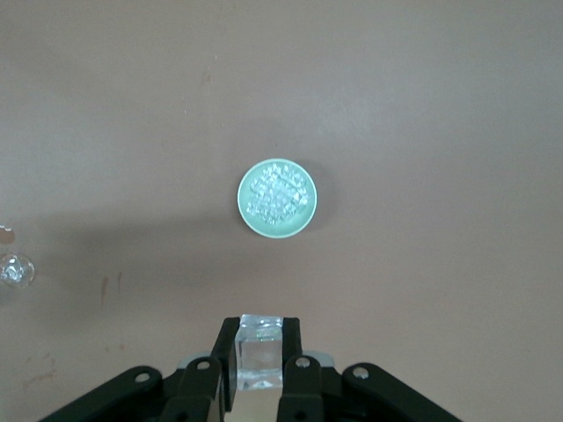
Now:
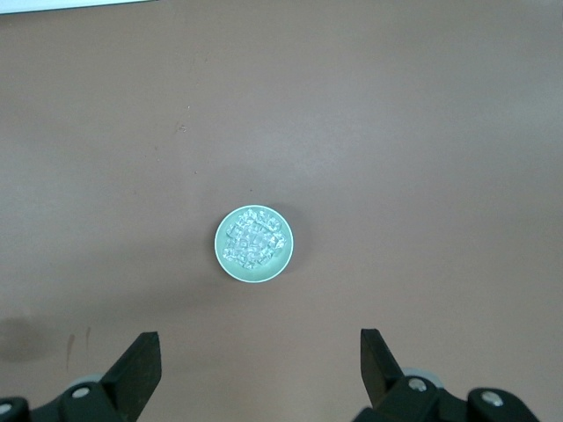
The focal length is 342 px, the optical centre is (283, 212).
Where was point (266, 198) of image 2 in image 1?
[292, 153]
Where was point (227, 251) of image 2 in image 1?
[250, 205]
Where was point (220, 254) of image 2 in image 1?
[243, 208]
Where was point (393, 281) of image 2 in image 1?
[420, 246]
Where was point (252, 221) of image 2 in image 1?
[276, 177]
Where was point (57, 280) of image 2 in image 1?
[91, 226]
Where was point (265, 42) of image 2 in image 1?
out of view
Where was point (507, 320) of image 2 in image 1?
[541, 294]
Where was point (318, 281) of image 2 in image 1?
[340, 241]
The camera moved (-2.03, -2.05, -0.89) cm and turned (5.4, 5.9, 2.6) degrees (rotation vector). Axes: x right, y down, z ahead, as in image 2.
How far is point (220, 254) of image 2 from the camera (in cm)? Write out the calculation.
Same point in image 1: (243, 208)
Lens distortion: small
With the camera's turn undone = (243, 208) rotated by (-5.4, -5.9, -2.6) degrees = (207, 243)
Shift in x = 207 − 220 = -13 px
Pixels from centre = 207 − 283 = -76 px
Depth = (focal length × move right − pixels from centre × move ahead) ÷ shift = (342 × (-2.03) − (-76) × (-0.89)) ÷ (-13) = (-694.26 − 67.64) ÷ (-13) = -761.9 ÷ (-13) = 58.6 cm
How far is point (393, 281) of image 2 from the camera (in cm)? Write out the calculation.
Same point in image 1: (420, 246)
Lens distortion: small
With the camera's turn undone = (420, 246) rotated by (-5.4, -5.9, -2.6) degrees = (384, 272)
Shift in x = 384 − 393 = -9 px, too small to triangulate
Depth ≈ 66.0 cm
